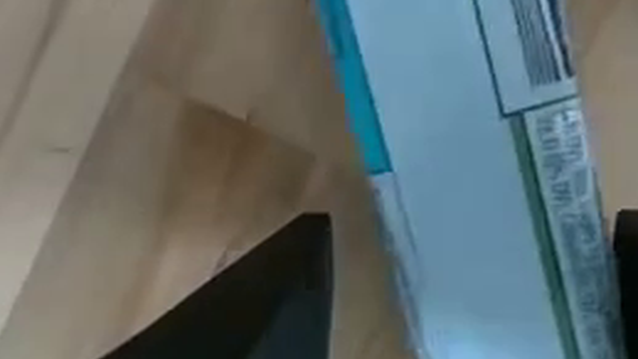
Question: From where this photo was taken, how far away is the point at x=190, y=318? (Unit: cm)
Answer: 7.6

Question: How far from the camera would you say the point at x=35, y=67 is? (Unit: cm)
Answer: 11.3

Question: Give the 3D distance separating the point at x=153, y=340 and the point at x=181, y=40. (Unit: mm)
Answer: 51

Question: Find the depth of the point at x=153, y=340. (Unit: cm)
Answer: 7.3

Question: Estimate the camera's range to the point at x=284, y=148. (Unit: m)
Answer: 0.115

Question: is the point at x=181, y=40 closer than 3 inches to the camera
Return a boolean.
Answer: false

